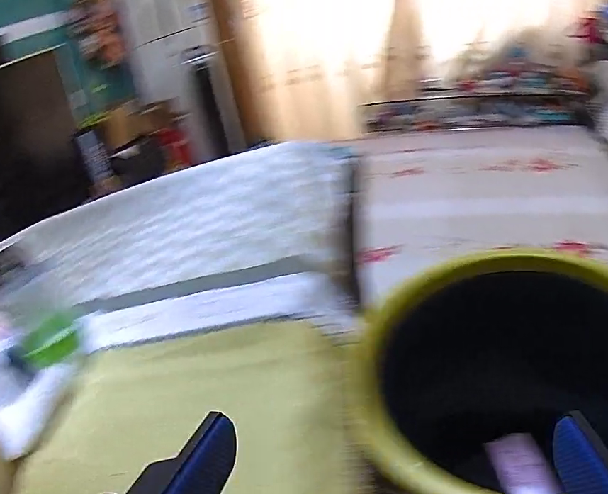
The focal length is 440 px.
Of the pair pixel 42,377 and pixel 419,20, the one farther out is pixel 419,20.
In the comparison between pixel 595,473 and pixel 76,122, the closer to the camera is pixel 595,473.
Compared with pixel 416,314, pixel 330,176 is farther from the lens by 17.5 centimetres.
Relative to the camera, pixel 361,67 sits at a depth of 266.8 centimetres.
